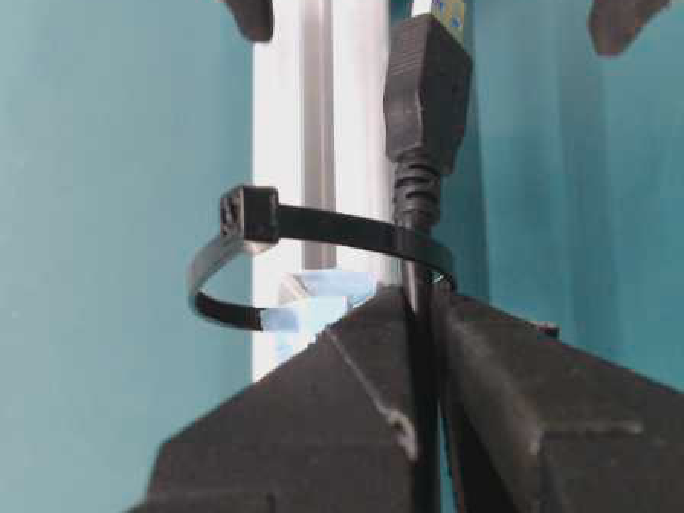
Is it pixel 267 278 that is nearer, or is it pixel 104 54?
pixel 267 278

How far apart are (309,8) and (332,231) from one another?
9.4 cm

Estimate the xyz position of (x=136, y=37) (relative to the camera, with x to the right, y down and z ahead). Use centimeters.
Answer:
(-5.0, -5.4, 24.5)

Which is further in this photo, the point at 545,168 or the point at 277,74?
the point at 545,168

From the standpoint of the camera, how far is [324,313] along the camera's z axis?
188 mm

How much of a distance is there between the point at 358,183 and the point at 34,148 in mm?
83

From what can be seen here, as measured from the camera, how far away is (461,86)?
17.3 cm

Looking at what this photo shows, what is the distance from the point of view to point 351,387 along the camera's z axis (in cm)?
9.6

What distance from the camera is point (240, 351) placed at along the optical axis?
0.222m

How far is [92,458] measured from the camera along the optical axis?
0.216 metres

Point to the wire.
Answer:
(425, 226)

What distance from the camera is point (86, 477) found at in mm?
215

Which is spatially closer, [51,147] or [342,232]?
[342,232]

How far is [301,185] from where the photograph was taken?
0.206 metres

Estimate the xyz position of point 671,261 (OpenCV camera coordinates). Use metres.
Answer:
(0.075, 0.001, 0.225)

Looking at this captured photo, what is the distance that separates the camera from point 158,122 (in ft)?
0.783

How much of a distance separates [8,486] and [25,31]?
0.111 m

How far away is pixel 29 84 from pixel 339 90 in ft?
0.262
